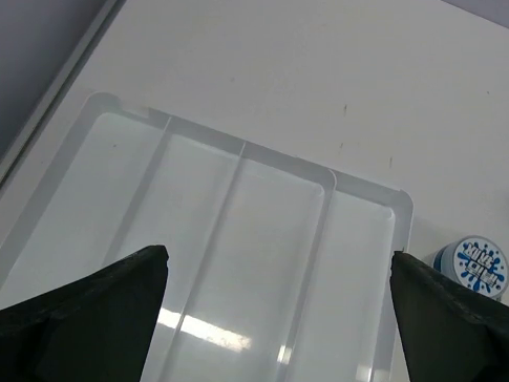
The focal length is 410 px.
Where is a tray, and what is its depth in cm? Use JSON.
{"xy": [270, 353], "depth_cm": 38.5}
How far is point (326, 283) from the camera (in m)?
0.420
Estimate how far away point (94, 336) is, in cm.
9.8
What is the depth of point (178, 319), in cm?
37.6
